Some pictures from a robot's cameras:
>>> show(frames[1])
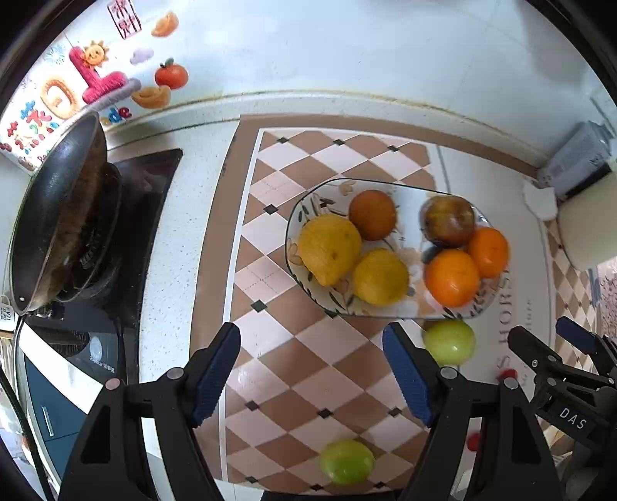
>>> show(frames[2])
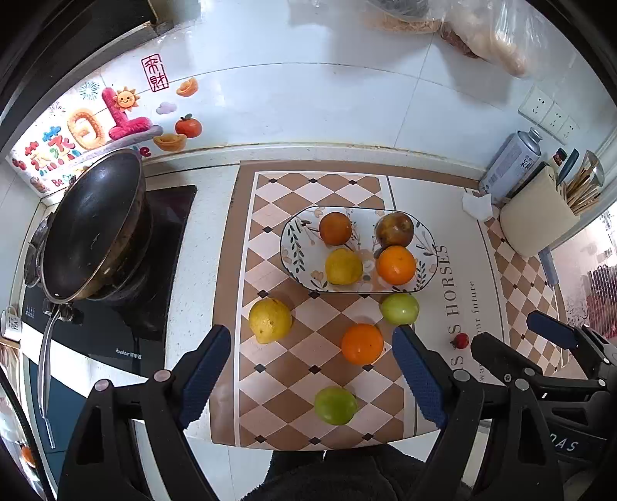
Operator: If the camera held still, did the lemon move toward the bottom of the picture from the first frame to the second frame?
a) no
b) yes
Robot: b
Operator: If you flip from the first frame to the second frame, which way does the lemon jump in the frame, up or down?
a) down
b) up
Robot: a
